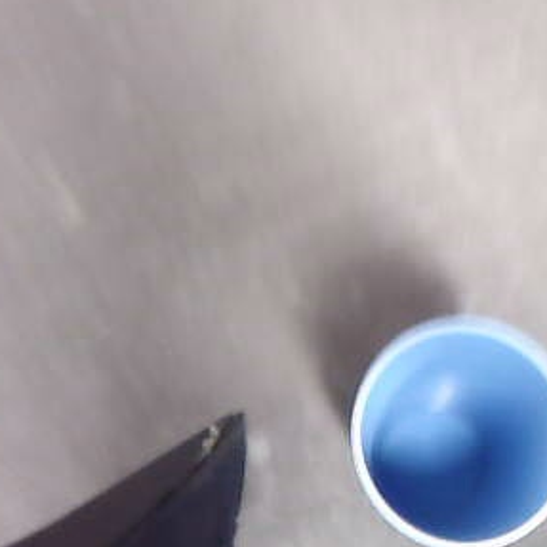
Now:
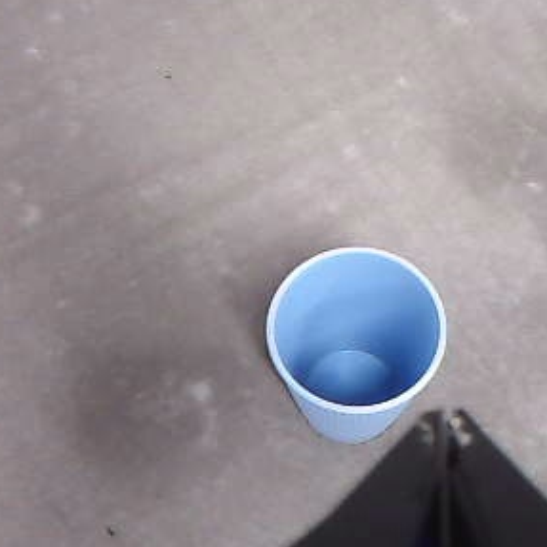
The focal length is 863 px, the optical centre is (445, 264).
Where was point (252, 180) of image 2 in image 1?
[332, 183]
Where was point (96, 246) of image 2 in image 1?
[145, 257]
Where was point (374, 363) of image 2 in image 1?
[463, 430]
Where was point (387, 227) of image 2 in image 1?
[489, 255]
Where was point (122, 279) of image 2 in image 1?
[174, 300]
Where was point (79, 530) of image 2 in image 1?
out of view
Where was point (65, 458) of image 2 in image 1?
hidden
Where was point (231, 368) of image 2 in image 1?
[296, 423]
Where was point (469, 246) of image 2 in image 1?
out of view
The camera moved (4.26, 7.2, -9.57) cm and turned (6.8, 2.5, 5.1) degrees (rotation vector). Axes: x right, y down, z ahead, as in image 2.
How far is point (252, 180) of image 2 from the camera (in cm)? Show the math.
Same point in image 1: (332, 183)
Lens distortion: small
With the camera's turn undone = (332, 183) rotated by (-6.8, -2.5, -5.1) degrees = (292, 297)
Parallax in y = 297 - 180 = 117 px
Pixels from centre = 297 - 264 = 33 px
Depth = (focal length × move down - pixels from centre × move ahead) / parallax = (863 × 7.2 - 33 × (-9.57)) / 117 = (6213.6 - (-315.81)) / 117 = 6529.41 / 117 = 55.8 cm
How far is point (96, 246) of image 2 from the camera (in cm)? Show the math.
Same point in image 1: (145, 257)
Lens distortion: small
With the camera's turn undone = (145, 257) rotated by (-6.8, -2.5, -5.1) degrees = (105, 390)
Parallax in y = 390 - 246 = 144 px
Pixels from centre = 390 - 264 = 126 px
Depth = (focal length × move down - pixels from centre × move ahead) / parallax = (863 × 7.2 - 126 × (-9.57)) / 144 = (6213.6 - (-1205.82)) / 144 = 7419.42 / 144 = 51.5 cm
